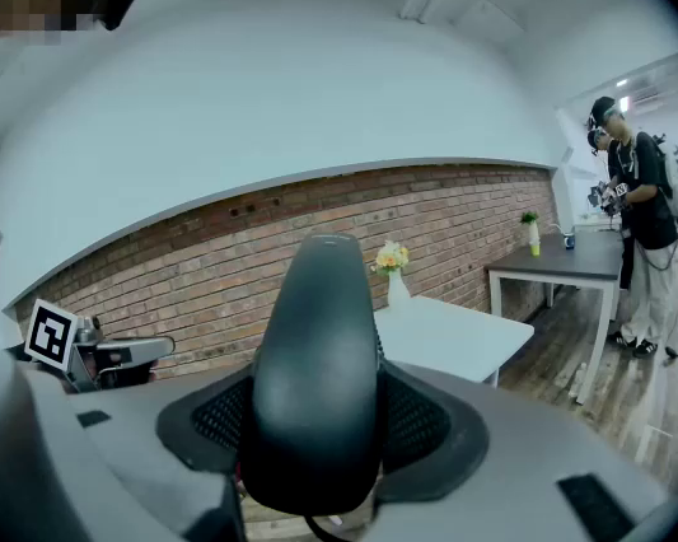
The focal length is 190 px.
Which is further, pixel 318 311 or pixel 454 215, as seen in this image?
pixel 454 215

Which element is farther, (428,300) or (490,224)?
(490,224)

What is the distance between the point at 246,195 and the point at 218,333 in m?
0.633

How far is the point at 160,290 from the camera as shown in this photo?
0.662 metres

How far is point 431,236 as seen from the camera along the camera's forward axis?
3.301 ft

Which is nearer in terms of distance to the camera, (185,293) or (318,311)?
(318,311)

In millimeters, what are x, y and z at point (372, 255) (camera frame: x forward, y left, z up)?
(917, -159, 75)

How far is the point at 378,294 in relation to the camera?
93.7 centimetres

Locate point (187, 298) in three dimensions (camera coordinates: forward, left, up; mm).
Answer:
(702, 663, -128)

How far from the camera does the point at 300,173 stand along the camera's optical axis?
684 mm

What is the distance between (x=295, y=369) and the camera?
8.2 cm

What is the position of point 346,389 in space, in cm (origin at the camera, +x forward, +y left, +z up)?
(7.9, -0.4, -5.3)

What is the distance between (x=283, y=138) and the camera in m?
0.641

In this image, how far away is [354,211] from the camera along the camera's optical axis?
2.889ft

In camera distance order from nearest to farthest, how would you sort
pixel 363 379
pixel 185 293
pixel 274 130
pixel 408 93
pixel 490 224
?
pixel 363 379 < pixel 274 130 < pixel 185 293 < pixel 408 93 < pixel 490 224

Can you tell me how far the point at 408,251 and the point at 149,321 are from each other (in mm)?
1328

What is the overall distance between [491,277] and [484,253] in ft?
0.548

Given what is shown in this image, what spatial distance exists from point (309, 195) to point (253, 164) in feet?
0.916

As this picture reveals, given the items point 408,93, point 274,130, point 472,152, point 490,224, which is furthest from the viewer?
point 490,224

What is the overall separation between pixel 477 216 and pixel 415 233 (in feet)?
1.803

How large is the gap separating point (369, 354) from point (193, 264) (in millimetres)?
887

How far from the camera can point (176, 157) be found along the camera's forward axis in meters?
0.529

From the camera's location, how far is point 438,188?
1004 millimetres
